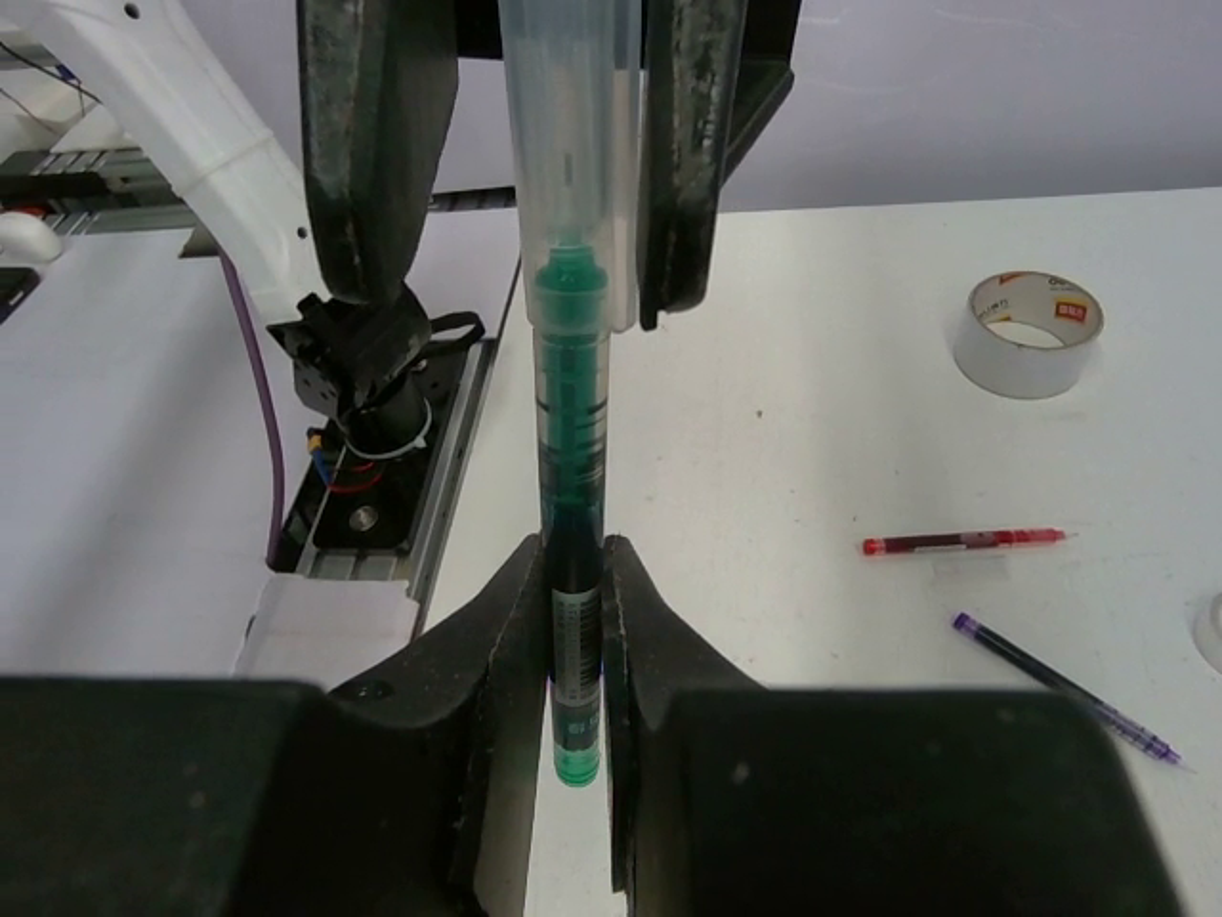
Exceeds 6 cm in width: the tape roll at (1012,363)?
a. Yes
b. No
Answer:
a
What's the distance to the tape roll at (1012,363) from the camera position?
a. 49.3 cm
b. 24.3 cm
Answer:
a
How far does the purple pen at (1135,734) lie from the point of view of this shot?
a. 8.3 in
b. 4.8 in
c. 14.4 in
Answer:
c
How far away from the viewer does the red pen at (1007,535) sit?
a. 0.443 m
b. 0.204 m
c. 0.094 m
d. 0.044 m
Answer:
a
